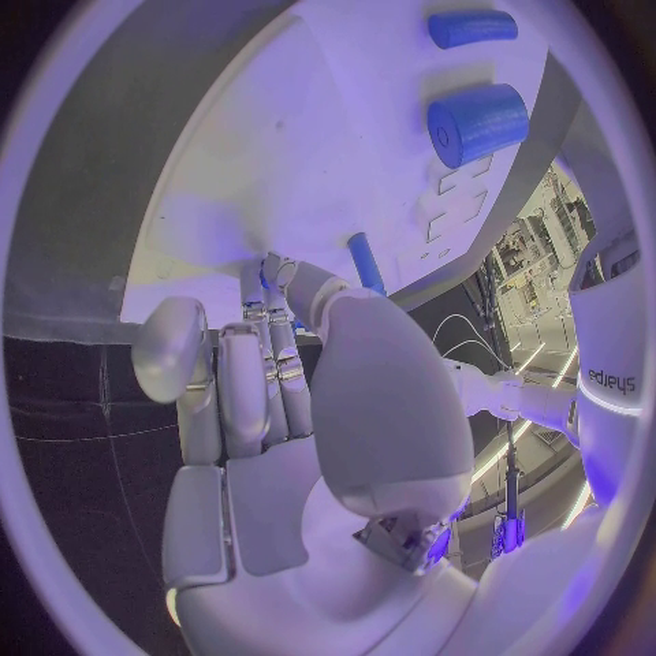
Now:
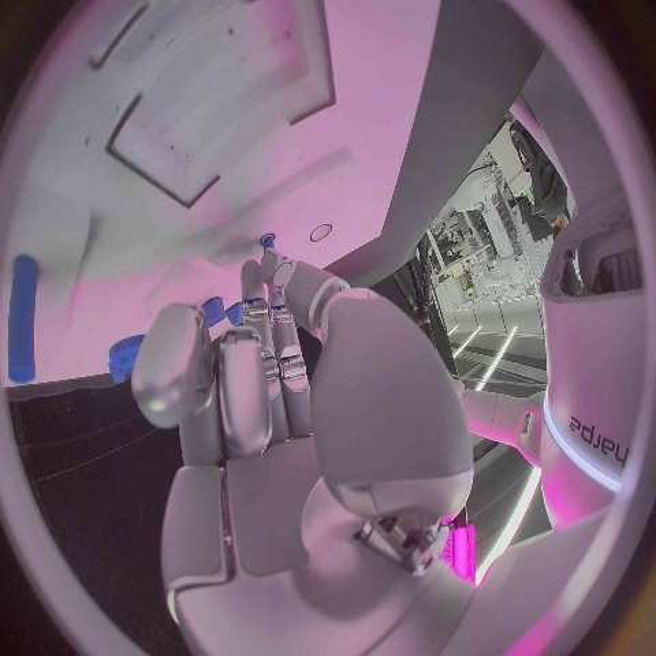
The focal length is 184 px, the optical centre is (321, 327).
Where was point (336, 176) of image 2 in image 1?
[457, 229]
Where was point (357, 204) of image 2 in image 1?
[460, 239]
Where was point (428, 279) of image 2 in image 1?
[493, 287]
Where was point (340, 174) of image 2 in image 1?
[459, 227]
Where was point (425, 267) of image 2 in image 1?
[491, 277]
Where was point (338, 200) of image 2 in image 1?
[453, 238]
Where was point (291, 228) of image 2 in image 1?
[432, 252]
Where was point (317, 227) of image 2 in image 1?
[441, 251]
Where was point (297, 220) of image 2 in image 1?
[436, 248]
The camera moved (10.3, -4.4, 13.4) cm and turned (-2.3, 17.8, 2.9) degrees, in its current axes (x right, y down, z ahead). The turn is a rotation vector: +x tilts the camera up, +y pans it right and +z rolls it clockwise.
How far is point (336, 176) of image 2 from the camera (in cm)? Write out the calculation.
Same point in image 1: (457, 229)
Lens distortion: too large to triangulate
Depth ~ 11.0 cm
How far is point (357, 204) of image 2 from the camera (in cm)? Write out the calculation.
Same point in image 1: (460, 239)
Lens distortion: too large to triangulate
Depth ~ 15.0 cm
